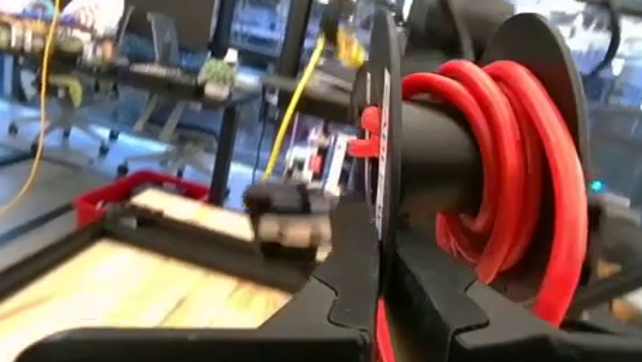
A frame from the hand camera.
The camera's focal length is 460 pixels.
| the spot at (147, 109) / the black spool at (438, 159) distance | 295 centimetres |
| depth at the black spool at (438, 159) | 12 centimetres |
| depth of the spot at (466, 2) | 26 centimetres |
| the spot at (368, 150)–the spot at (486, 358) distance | 8 centimetres |
